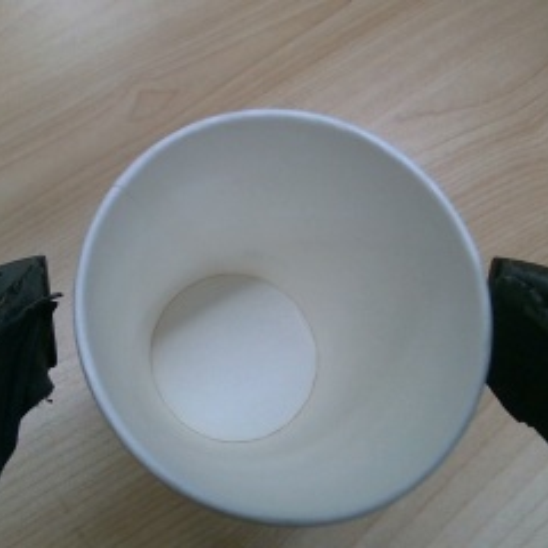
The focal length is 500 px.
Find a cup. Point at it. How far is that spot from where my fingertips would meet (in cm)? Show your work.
Where the fingertips would meet: at (256, 307), depth ≈ 11.4 cm
Cup: at (284, 311), depth ≈ 16.4 cm
Forward = object depth − fingertip depth = 16.4 − 11.4 = 5.0 cm
Right of the fingertips ≈ 1.3 cm
Down from the fingertips ≈ 0.5 cm
Straight-line distance = √(forward² + right² + down²) = √(5.0² + 1.3² + 0.5²) = 5.2 cm
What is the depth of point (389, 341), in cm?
9.9
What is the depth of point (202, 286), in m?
0.17
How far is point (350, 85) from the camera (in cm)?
19.7
